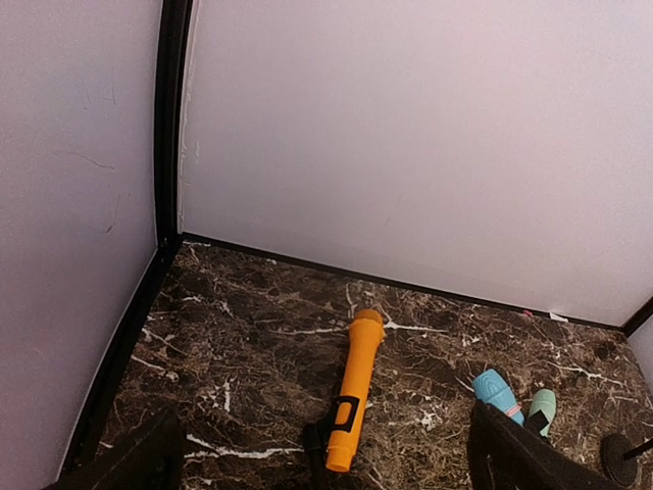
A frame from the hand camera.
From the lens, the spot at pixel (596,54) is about 33.7 cm away.
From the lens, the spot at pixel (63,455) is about 27.3 cm away.
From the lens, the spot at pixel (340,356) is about 46.6 cm away.
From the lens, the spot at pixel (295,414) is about 38.7 cm away.
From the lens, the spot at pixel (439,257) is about 59.5 cm away.
